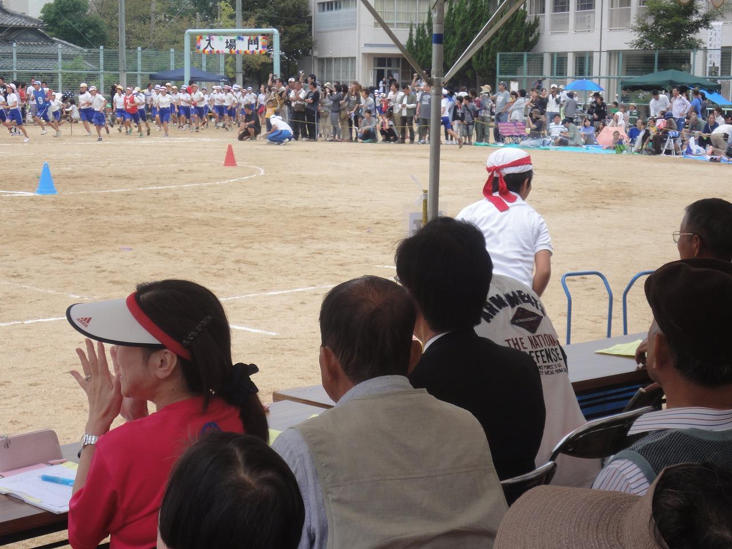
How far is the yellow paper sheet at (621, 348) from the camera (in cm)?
464.5
